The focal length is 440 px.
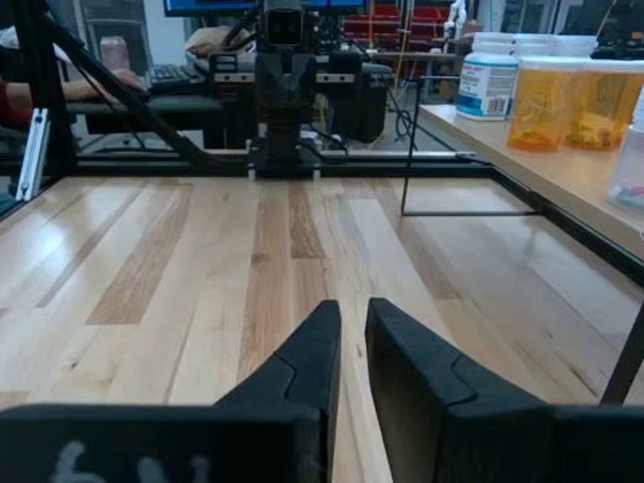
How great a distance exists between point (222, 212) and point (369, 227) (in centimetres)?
20.0

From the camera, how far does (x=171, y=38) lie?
263.3cm

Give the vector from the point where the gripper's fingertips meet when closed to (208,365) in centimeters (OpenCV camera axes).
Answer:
(-9.4, 7.4, 21.6)

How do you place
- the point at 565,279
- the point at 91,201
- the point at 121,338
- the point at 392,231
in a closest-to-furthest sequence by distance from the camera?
1. the point at 121,338
2. the point at 565,279
3. the point at 392,231
4. the point at 91,201

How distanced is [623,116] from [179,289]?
1.335 feet

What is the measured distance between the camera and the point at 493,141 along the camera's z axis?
376mm

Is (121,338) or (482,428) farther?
(121,338)

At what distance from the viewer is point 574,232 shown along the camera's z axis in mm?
568

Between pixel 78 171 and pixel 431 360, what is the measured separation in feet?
2.56

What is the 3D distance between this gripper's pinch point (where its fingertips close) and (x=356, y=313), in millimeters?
289

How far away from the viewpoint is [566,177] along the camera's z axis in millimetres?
283

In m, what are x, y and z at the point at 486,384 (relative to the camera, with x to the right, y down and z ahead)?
(0.024, 0.021, 0.065)

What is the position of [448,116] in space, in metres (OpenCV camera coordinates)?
(0.138, -0.136, 0.479)

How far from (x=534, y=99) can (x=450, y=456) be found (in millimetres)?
338

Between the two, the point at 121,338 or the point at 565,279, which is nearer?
the point at 121,338

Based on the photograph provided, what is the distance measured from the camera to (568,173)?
0.29 metres

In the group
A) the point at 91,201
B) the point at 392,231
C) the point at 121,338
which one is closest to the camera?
the point at 121,338

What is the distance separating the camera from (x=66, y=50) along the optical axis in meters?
0.64

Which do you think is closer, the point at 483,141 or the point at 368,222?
the point at 483,141

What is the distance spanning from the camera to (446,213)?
61.6 cm

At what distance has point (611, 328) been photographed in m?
0.39

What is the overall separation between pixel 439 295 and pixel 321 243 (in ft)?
0.51

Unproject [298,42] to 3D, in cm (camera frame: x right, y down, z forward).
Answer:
(-2.9, -24.1, 53.0)

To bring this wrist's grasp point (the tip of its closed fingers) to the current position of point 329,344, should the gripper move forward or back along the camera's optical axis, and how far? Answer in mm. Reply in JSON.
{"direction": "back", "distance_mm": 30}

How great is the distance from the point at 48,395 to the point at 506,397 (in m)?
0.33

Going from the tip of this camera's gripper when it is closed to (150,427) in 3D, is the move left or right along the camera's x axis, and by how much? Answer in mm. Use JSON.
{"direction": "left", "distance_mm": 22}

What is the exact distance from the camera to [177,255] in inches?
18.81
